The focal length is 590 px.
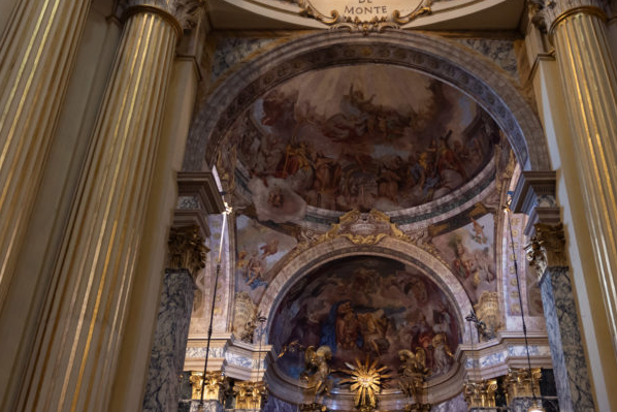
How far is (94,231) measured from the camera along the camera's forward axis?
19.4 feet

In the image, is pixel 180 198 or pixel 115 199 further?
pixel 180 198

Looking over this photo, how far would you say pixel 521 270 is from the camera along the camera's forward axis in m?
15.2

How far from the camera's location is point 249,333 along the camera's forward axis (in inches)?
624

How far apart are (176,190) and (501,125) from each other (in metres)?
4.73

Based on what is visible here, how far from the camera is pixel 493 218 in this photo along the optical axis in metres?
15.4

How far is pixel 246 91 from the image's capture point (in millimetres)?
9021

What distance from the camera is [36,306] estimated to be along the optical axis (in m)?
5.60

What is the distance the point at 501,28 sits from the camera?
29.7 ft

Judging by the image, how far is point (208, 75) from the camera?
899 centimetres

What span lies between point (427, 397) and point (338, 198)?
21.9 feet

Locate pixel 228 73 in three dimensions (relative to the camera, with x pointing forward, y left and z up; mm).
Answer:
(9007, 1165, 1953)

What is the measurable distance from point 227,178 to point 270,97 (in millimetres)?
2186

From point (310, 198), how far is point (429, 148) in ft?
12.2

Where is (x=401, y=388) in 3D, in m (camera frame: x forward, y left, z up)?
(18.14, -2.92, -5.70)

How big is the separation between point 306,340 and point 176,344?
40.5ft

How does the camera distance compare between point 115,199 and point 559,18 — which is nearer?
point 115,199

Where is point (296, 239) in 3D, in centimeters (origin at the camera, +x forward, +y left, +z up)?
(1713, 32, -95)

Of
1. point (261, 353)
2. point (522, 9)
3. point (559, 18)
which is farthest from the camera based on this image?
point (261, 353)

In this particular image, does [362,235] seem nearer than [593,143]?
No

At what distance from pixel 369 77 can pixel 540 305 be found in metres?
7.28

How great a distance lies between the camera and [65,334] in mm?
5327

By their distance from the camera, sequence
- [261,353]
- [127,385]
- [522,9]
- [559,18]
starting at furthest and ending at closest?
[261,353]
[522,9]
[559,18]
[127,385]
